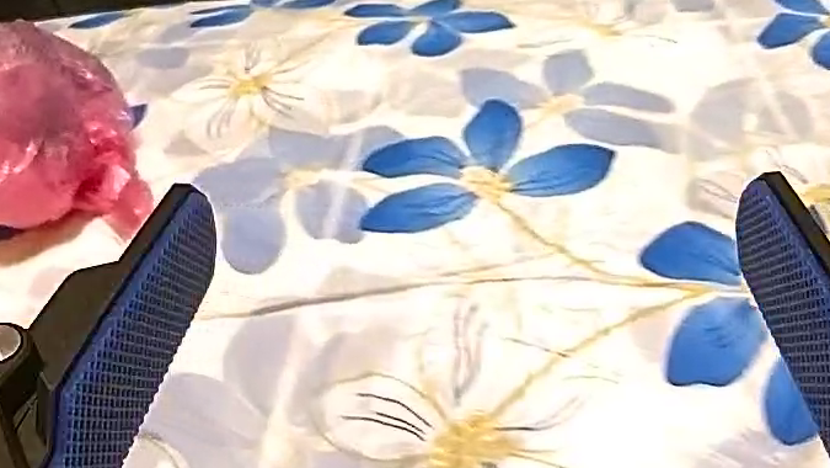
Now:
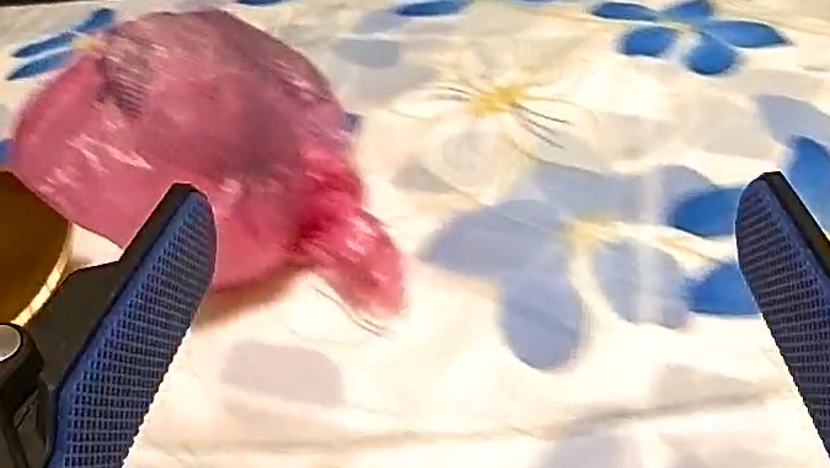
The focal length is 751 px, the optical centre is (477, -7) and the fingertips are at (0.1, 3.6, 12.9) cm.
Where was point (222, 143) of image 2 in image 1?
[24, 119]
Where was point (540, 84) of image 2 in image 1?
[285, 71]
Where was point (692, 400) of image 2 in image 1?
[352, 292]
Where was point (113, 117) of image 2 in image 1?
out of view
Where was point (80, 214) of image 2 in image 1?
out of view
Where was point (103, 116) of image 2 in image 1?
out of view
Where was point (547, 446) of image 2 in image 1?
[239, 323]
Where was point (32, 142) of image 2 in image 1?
out of view
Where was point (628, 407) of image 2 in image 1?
[303, 296]
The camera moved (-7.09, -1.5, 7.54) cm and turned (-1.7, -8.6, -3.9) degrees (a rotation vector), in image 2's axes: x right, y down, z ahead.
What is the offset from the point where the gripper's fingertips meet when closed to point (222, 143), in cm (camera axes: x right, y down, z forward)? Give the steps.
Match in image 1: (24, 119)
Lens distortion: large, but it mostly cancels out here
Without the rotation = (24, 119) rotated by (1.7, 8.6, 3.9) degrees = (161, 63)
Parallax in y = 63 - 143 = -80 px
Pixels from centre = 63 - (-7) = 70 px
Depth = (focal length · move down - pixels from centre · move ahead) / parallax = (751 · (-1.5) - 70 · 7.54) / (-80) = (-1126.5 - 527.8) / (-80) = -1654.3 / (-80) = 20.7 cm
Right of the camera ≈ -7.5 cm
Down from the camera ≈ 4.4 cm
Offset = (right, down, depth) - fingertips = (-7.5, 4.4, 20.7) - (0.1, 3.6, 12.9) = (-7.6, 0.8, 7.8) cm
Between the fingers? no
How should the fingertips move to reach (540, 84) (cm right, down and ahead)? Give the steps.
Match in image 1: (285, 71)
Lens distortion: small
Without the rotation = (285, 71) rotated by (1.7, 8.6, 3.9) degrees = (398, 38)
Parallax in x = 398 - 540 = -142 px
Pixels from centre = 398 - 477 = -79 px
Depth = (focal length · move right - pixels from centre · move ahead) / parallax = (751 · (-7.09) - (-79) · 7.54) / (-142) = (-5324.59 - (-595.66)) / (-142) = -4728.93 / (-142) = 33.3 cm
Right of the camera = (x - centre x) · depth / focal length = (540 - 477) · 33.3 / 751 = 2.8 cm
Down from the camera = (y - centre y) · depth / focal length = (84 - (-7)) · 33.3 / 751 = 4.0 cm
Offset = (right, down, depth) - fingertips = (2.8, 4.0, 33.3) - (0.1, 3.6, 12.9) = (2.7, 0.4, 20.4) cm
Between the fingers? no
